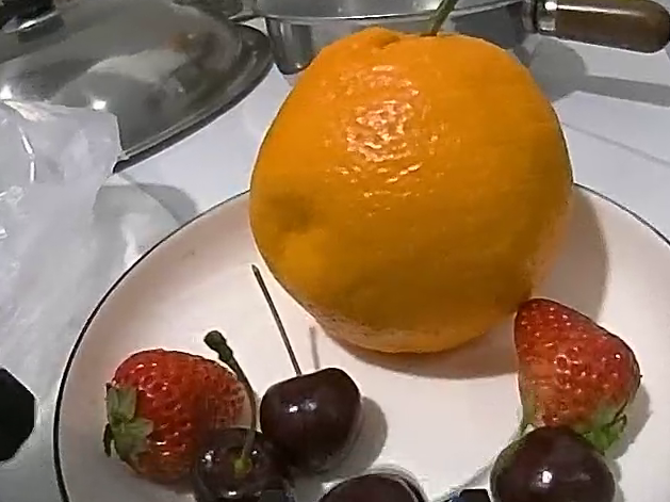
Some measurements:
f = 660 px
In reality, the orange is 8.3 centimetres wide.
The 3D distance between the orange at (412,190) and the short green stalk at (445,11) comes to 5.6 centimetres.
